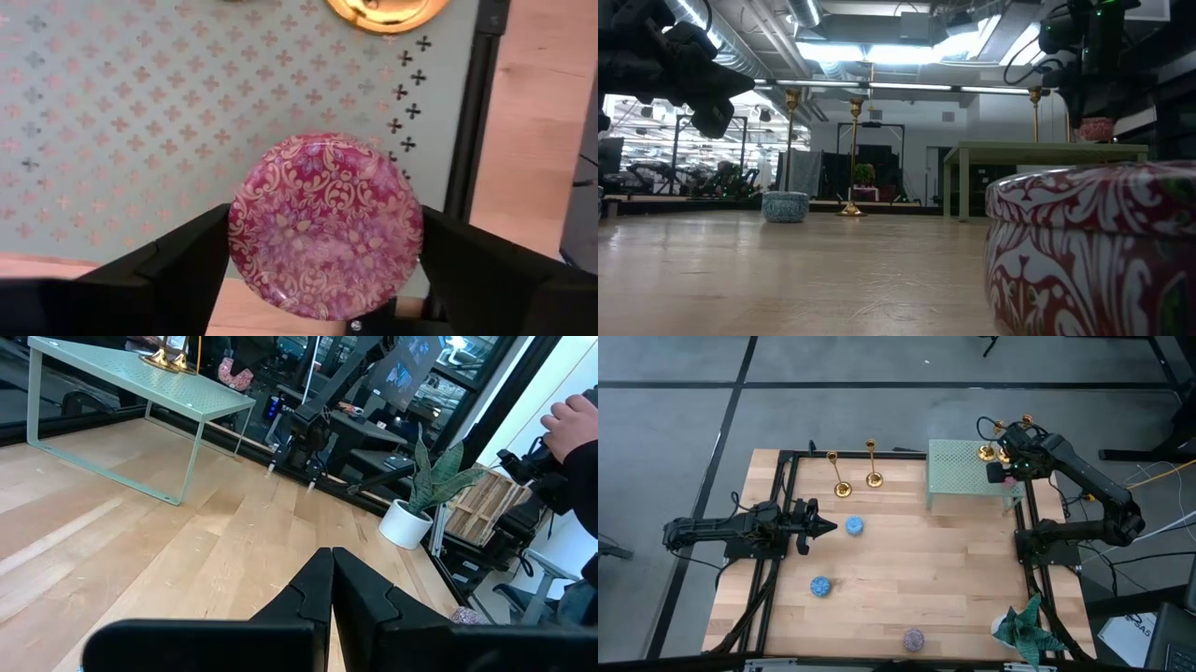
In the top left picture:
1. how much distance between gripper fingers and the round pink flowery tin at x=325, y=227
Looks like 0.8 inches.
